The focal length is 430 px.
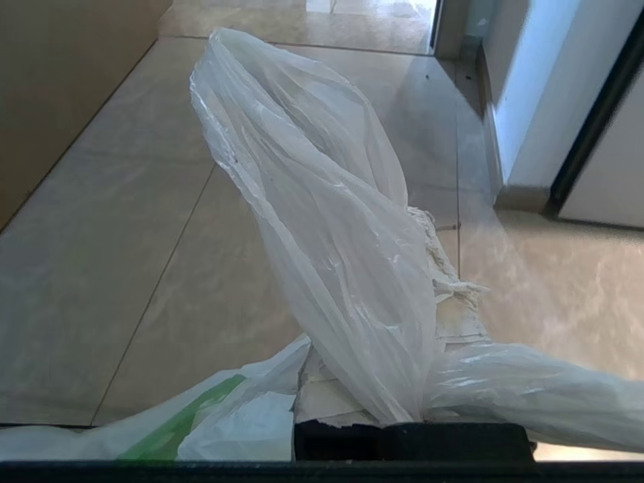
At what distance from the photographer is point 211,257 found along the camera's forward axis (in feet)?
3.101

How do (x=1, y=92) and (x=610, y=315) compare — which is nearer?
(x=610, y=315)

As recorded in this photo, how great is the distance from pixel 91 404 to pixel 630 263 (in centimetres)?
108.9

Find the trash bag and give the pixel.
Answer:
[323,202]

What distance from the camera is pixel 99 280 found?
3.018 ft

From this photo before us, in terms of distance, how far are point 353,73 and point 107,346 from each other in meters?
1.034

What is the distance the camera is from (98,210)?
1042 mm

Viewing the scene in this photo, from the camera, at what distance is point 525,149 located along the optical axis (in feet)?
2.880

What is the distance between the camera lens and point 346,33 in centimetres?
153.7

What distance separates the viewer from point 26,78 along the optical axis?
40.35 inches

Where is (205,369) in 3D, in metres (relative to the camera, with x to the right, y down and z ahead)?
(-0.207, 0.230, 0.789)

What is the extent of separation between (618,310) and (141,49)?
5.022 ft

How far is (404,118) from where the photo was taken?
1223mm

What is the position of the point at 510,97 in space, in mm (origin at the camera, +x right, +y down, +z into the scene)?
(443, -338, 988)

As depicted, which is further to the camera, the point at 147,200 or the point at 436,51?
the point at 436,51

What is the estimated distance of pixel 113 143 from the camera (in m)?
1.193

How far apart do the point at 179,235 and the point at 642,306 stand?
98.4 centimetres

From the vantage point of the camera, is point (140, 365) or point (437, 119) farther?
point (437, 119)
